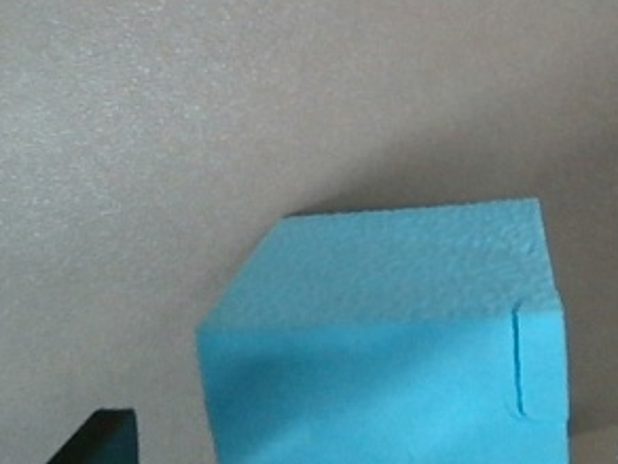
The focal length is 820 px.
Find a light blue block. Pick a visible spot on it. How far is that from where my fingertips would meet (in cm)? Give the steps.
Where the fingertips would meet: pixel (380, 459), depth ≈ 16.4 cm
Light blue block: pixel (386, 346), depth ≈ 12.9 cm
Forward = object depth - fingertip depth = 12.9 - 16.4 = -3.5 cm
Right of the fingertips ≈ 0.3 cm
Down from the fingertips ≈ -3.1 cm
Distance = √(forward² + right² + down²) = √((-3.5)² + 0.3² + (-3.1)²) = 4.7 cm
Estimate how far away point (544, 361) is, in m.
0.13
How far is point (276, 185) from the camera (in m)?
0.19
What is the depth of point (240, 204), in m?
0.19
